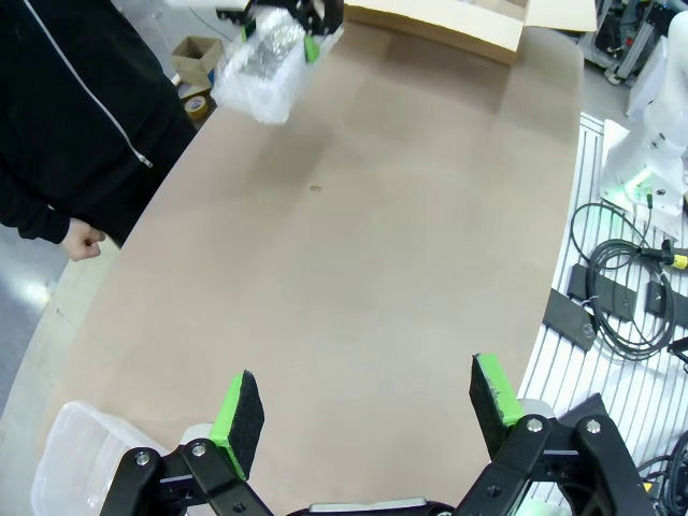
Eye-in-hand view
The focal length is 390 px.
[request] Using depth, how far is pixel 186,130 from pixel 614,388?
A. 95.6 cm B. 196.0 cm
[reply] A
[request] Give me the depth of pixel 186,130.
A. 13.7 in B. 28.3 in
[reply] B
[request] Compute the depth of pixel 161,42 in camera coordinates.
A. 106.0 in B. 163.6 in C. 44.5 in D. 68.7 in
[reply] D
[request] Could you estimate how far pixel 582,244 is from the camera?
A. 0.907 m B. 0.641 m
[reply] B
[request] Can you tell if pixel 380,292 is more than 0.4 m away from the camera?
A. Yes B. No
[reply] A
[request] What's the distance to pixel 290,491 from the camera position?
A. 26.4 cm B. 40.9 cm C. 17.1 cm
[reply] B
